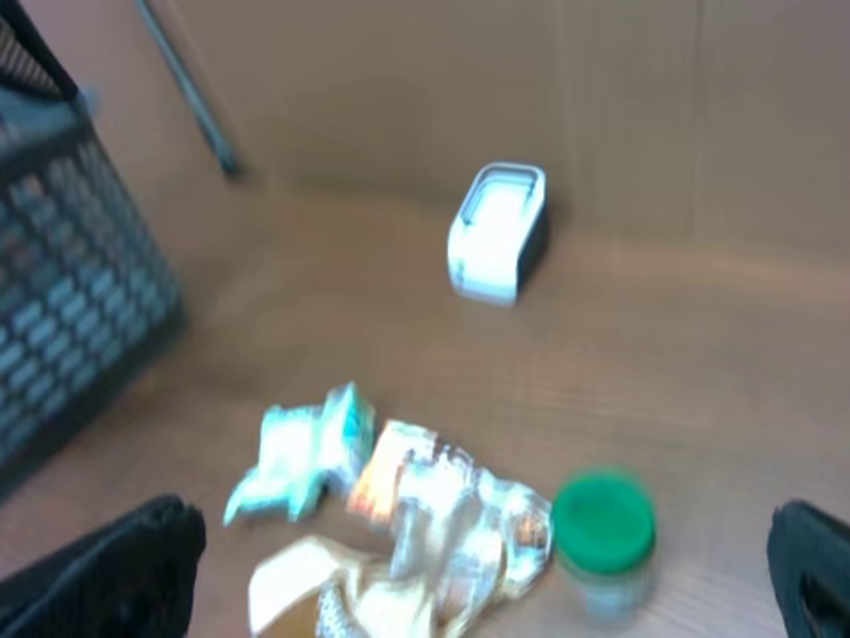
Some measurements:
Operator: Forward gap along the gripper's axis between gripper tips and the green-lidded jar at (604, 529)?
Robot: Around 19.4 cm.
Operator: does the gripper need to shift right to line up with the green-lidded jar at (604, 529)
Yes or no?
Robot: Yes.
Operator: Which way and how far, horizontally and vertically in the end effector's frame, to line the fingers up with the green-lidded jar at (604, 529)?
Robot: Right 6.5 cm, down 19.3 cm.
